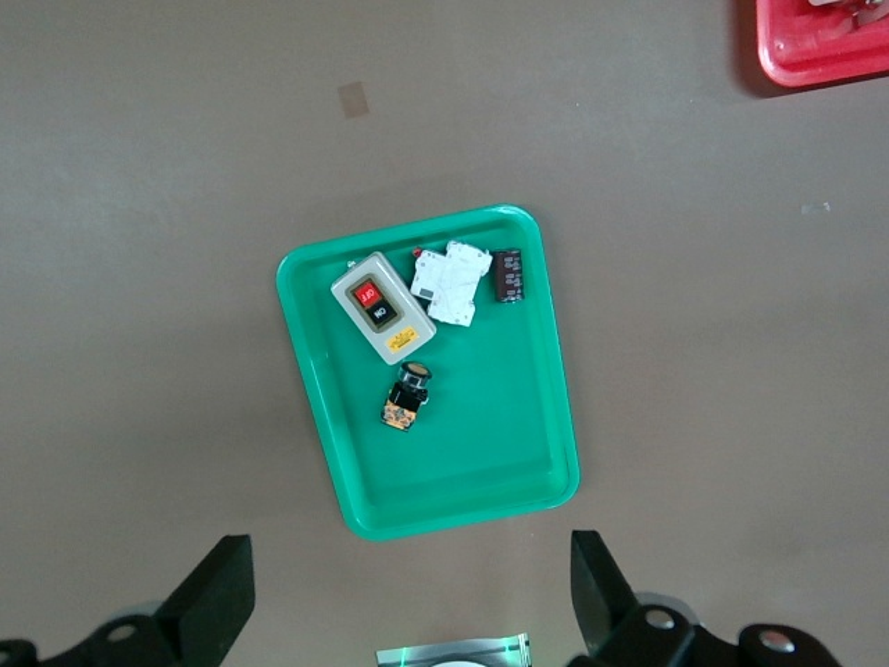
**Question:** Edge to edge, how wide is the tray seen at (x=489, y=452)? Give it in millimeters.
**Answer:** 266 mm.

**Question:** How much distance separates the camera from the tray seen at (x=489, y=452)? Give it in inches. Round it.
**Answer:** 24 in.

